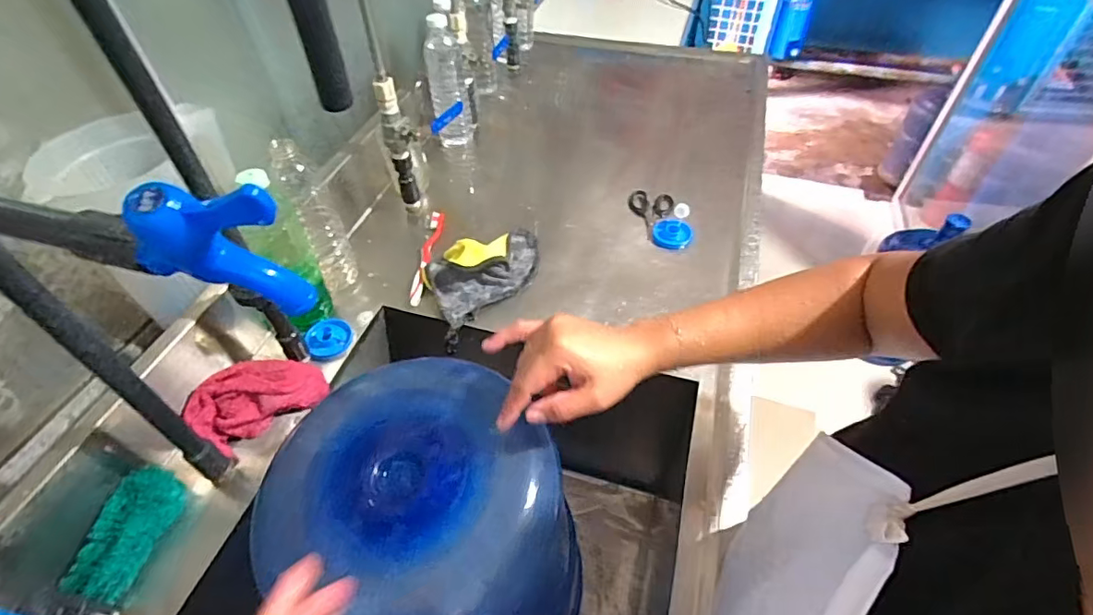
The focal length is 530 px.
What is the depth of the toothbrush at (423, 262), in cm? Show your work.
Edges: (440, 212), (412, 306)
True size across the line of sight ≈ 14.0 cm
Size in the image = √((440 - 412)² + (306 - 212)²) = 98 px
Depth = focal length × true size / size in the image = 530 × 14.0 / 98 = 75.7 cm
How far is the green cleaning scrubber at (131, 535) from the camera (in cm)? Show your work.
Edges: (169, 470), (83, 598)
True size across the line of sight ≈ 14.6 cm
Size in the image = √((169 - 83)² + (598 - 470)²) = 154 px
Depth = focal length × true size / size in the image = 530 × 14.6 / 154 = 50.2 cm
